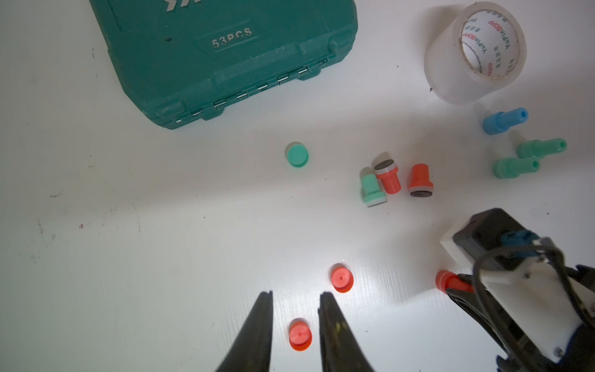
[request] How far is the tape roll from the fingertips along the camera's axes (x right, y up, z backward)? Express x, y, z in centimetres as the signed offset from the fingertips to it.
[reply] 24.5, 22.2, -18.7
